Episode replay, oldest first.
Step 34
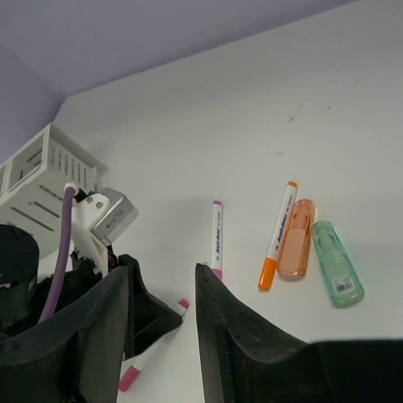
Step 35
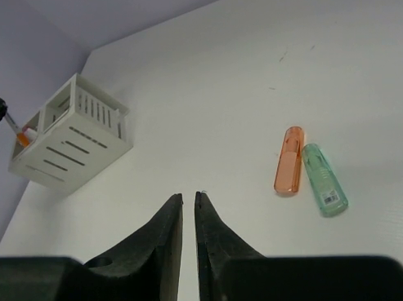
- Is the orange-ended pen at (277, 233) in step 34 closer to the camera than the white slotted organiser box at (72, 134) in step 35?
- yep
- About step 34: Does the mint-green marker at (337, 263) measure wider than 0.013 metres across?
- yep
